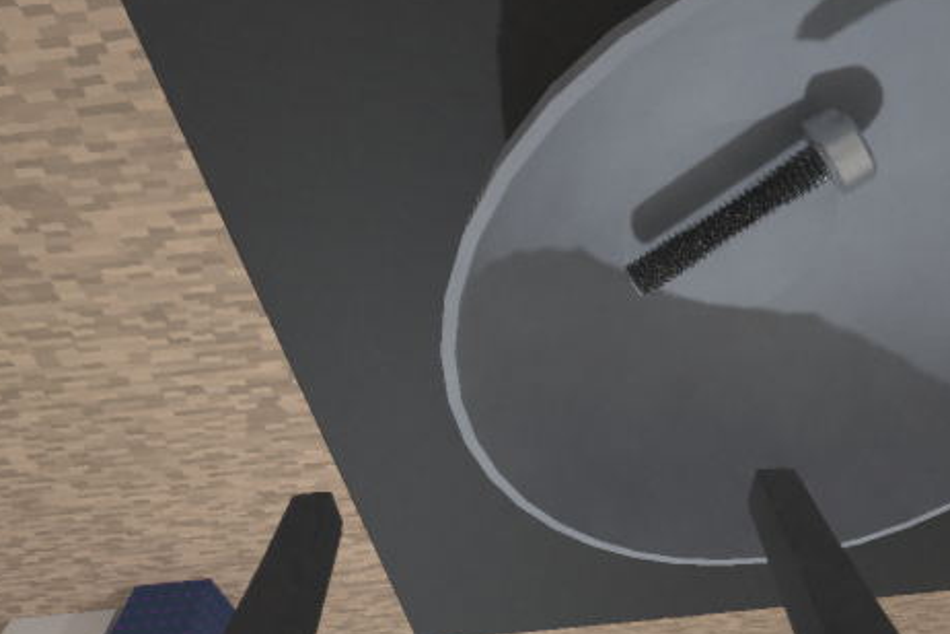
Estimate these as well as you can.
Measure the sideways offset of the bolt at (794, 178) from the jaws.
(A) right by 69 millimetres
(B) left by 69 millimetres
(A)
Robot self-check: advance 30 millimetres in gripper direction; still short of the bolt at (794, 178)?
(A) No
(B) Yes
(B)
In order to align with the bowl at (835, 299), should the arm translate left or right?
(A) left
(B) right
(B)
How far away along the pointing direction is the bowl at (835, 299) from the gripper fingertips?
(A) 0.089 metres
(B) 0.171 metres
(A)
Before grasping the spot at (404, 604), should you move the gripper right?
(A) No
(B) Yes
(A)
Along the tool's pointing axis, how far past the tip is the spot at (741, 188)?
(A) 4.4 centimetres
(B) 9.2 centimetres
(B)
